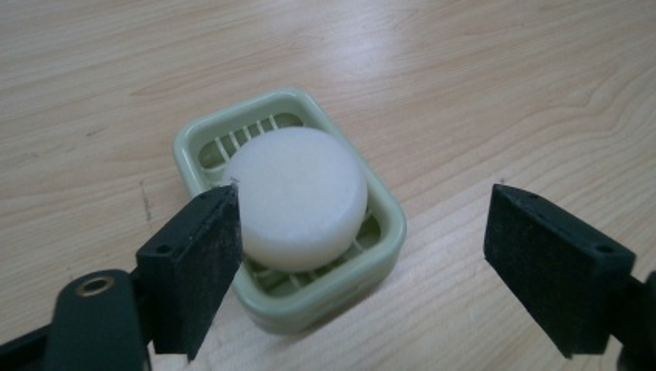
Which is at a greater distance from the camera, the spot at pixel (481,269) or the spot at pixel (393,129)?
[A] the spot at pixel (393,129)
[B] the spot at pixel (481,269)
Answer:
[A]
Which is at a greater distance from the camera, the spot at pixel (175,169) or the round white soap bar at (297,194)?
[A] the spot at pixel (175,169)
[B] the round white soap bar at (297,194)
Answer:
[A]
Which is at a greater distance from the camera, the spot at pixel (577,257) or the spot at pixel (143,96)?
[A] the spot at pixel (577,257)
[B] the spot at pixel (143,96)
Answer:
[B]
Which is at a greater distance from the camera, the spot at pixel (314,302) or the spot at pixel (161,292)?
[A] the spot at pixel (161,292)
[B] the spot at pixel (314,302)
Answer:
[B]
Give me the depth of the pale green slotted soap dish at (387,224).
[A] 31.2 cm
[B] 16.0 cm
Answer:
[B]
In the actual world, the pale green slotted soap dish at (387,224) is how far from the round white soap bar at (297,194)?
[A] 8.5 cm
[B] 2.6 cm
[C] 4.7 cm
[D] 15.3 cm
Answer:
[C]
